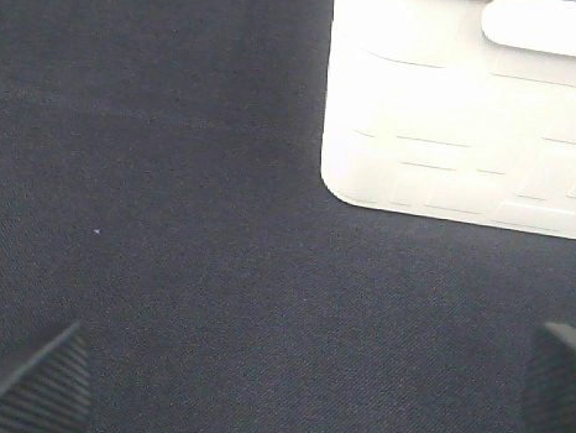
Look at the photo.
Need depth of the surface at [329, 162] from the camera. roughly 17.0in
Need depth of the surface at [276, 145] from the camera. roughly 18.9in
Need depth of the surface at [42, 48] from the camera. roughly 20.7in
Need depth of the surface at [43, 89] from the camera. roughly 19.5in
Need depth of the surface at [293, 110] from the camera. roughly 19.9in
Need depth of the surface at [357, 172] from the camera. roughly 16.2in
